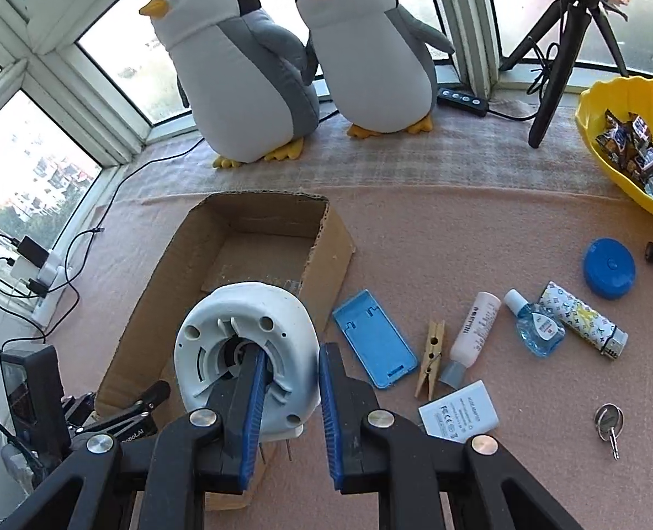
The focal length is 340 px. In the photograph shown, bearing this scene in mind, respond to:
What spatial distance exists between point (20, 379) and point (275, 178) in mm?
354

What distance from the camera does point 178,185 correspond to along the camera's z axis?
1.676ft

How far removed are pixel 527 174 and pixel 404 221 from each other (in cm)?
13.7

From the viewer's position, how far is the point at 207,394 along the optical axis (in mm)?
105

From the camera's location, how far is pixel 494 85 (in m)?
0.348

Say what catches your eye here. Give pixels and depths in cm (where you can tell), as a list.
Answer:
- open brown cardboard box [334, 241]: 27.0 cm
- yellow plastic bowl [597, 116]
- white charger [458, 412]: 19.2 cm

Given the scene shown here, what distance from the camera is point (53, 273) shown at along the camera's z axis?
0.495m

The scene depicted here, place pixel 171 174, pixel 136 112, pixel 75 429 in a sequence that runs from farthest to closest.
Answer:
pixel 136 112, pixel 171 174, pixel 75 429

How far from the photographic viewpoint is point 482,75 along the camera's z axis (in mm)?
323

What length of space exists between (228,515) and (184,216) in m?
0.382

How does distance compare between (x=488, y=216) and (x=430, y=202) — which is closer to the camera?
(x=488, y=216)

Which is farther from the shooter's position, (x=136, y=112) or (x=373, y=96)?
(x=136, y=112)

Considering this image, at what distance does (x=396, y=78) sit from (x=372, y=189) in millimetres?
121

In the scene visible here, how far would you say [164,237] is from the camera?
0.442 metres

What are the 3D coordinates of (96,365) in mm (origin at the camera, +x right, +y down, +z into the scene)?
(-307, 138, 370)

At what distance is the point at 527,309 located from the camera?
21.5 centimetres

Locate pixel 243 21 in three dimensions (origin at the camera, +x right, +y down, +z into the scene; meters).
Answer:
(-0.086, -0.275, 0.305)

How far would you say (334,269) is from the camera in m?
0.276
